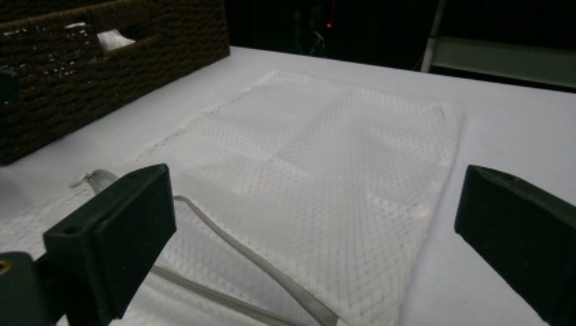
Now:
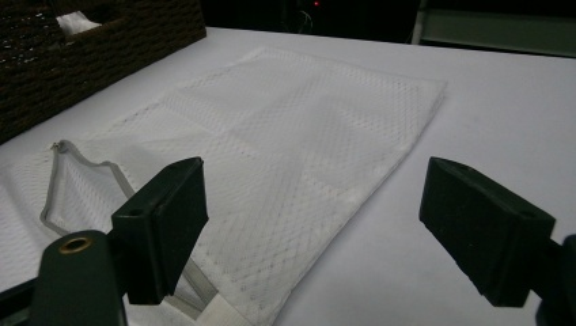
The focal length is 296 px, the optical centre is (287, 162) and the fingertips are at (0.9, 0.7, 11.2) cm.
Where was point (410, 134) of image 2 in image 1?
[449, 151]
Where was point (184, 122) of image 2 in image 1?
[220, 148]
